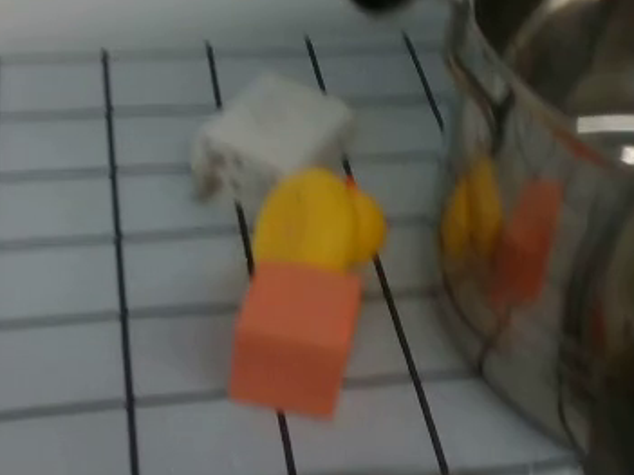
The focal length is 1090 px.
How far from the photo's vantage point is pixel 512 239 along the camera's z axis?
338 millimetres

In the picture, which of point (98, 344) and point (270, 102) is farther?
point (270, 102)

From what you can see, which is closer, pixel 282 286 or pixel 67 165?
pixel 282 286

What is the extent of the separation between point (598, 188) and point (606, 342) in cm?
5.5

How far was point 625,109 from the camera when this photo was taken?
0.477 meters

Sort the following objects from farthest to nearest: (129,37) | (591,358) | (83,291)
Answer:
(129,37)
(83,291)
(591,358)

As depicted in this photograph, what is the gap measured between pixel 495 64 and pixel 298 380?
120 mm

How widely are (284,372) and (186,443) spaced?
0.039 m

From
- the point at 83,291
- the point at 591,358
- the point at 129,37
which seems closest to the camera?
the point at 591,358

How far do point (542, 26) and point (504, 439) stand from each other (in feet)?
0.531

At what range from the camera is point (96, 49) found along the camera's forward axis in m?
0.532

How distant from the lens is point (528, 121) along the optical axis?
30.6 centimetres

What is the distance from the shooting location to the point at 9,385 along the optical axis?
36.6 centimetres

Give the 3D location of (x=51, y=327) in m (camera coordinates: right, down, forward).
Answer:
(-0.095, 0.032, 0.388)

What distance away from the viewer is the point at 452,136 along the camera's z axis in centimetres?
36.9

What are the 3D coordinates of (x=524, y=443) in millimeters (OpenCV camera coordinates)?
(69, 68, 367)

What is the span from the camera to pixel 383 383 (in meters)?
0.382

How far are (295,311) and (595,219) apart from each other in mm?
100

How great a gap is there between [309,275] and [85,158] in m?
0.148

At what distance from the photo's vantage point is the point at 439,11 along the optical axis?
57.4 centimetres

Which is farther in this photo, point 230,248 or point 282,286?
point 230,248

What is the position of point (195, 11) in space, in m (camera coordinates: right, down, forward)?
(-0.059, -0.111, 0.533)

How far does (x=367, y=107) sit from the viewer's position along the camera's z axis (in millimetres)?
513
